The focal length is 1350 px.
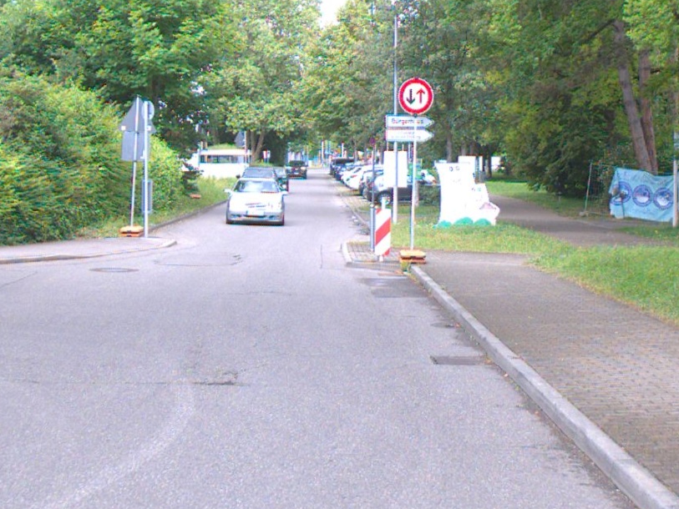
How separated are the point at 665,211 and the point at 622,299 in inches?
1428

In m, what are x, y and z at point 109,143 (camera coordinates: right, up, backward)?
(-5.47, 2.53, -32.17)

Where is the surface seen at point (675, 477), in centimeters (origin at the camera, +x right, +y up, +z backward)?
(163, -103, -656)

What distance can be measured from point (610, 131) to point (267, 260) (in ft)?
111

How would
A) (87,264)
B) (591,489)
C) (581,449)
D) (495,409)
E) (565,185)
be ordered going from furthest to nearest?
(565,185), (87,264), (495,409), (581,449), (591,489)

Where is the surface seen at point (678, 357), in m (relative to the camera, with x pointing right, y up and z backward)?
(2.68, -0.78, -10.68)

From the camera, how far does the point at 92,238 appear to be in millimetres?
29028

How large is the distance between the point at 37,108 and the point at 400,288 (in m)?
11.1

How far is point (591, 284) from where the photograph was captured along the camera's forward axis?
57.2ft

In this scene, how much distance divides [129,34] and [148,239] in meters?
16.7

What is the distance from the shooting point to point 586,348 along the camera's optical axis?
11.5 m

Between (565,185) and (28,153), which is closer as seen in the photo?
(28,153)

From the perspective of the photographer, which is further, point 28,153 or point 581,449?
point 28,153

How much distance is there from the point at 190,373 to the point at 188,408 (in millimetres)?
1533

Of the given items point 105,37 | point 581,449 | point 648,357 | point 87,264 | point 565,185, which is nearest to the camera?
point 581,449

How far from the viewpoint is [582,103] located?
52385mm

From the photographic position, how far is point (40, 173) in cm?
2668

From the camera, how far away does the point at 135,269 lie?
21682mm

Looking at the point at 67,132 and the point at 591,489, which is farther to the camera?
the point at 67,132

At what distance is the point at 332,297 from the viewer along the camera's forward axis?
1726cm

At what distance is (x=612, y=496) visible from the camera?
21.7ft

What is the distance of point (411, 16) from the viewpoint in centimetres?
3881

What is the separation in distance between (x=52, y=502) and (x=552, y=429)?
3348mm
